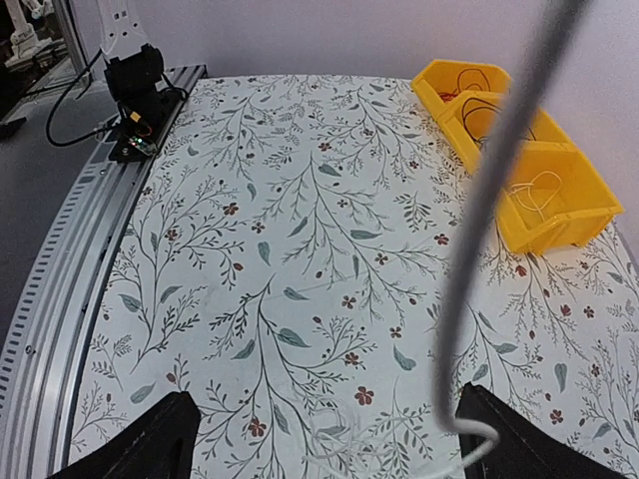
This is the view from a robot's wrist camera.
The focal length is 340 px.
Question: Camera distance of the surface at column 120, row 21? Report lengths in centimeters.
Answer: 32.0 centimeters.

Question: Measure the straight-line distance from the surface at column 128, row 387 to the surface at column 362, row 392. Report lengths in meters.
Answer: 0.218 meters.

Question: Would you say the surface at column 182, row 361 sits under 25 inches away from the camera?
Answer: Yes.

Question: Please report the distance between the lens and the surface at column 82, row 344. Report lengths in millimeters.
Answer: 283 millimeters.

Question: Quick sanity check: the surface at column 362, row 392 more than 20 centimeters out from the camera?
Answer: Yes.

